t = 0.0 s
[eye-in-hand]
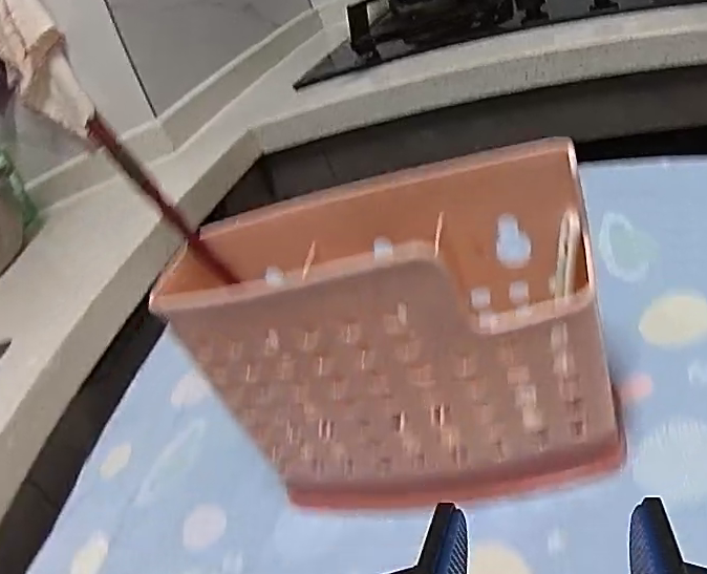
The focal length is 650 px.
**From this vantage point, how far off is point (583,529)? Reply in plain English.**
About 26.0 centimetres.

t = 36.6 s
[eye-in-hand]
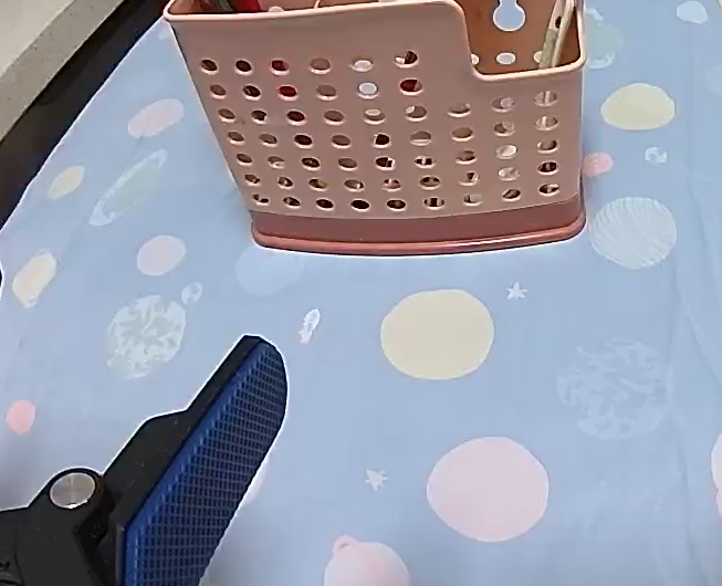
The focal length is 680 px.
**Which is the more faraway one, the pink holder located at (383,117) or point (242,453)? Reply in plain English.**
It's the pink holder located at (383,117).

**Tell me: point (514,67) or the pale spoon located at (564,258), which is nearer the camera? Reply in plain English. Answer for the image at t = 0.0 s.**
The pale spoon located at (564,258) sits closer.

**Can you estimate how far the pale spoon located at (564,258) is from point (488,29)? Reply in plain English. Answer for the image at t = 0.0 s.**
Straight line: 60.4 centimetres.

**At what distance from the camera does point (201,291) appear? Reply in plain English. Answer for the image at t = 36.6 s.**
About 37.2 centimetres from the camera.

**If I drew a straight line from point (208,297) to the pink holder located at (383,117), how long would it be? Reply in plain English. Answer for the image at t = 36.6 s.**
Approximately 14.4 centimetres.

